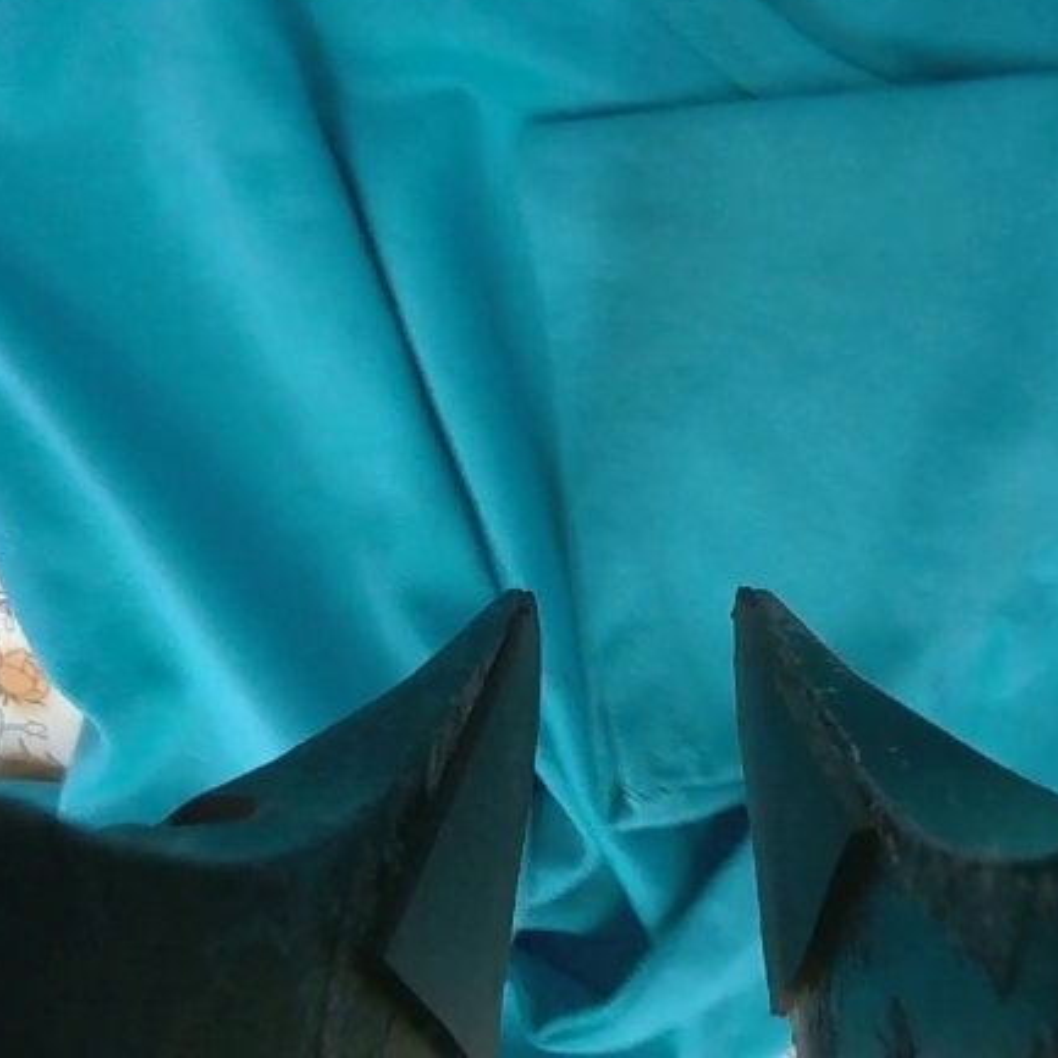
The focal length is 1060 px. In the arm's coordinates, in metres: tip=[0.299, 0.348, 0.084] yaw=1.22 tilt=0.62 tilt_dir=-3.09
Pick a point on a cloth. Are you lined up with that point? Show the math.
Cloth: at (993, 265)
Where the gripper would land if lowered straight down: (737, 461)
Offset right in the image ≈ 0.047 m
Offset up in the image ≈ 0.042 m
Image right, in the arm's axes = (cos(yaw), sin(yaw)) = (cos(1.22), sin(1.22)) = (0.344, 0.939)
Image up, in the arm's axes = (-sin(yaw), cos(yaw)) = (-0.939, 0.344)
Move = offset right × image right + offset up × image up = 0.047 × (0.344, 0.939) + 0.042 × (-0.939, 0.344) = (-0.023, 0.059) m
New position = tip + move = (0.299, 0.348) + (-0.023, 0.059) = (0.276, 0.407) m
Length of the move = √((-0.023)² + 0.059²) = 0.063 m
Lined up (within 0.02 m)? 0.063 ≥ 0.02, so no
